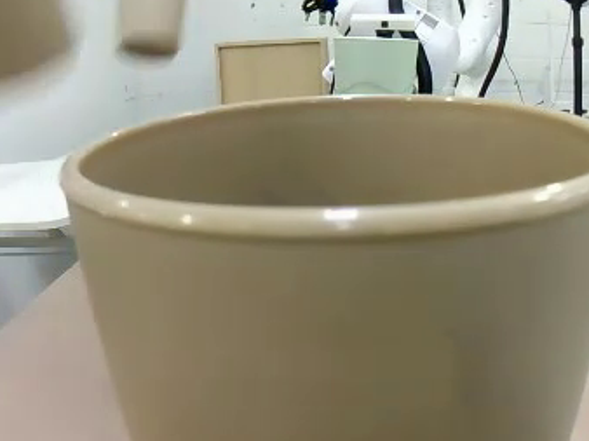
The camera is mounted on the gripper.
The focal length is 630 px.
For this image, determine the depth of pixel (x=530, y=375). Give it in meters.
0.069 meters
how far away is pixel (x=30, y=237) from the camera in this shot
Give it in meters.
1.239 meters
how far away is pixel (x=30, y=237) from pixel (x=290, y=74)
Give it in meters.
1.335 meters
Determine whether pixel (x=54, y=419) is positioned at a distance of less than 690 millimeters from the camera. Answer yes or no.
yes
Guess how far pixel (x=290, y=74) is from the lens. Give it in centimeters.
231.7 centimeters
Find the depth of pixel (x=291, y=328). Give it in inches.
2.4 inches
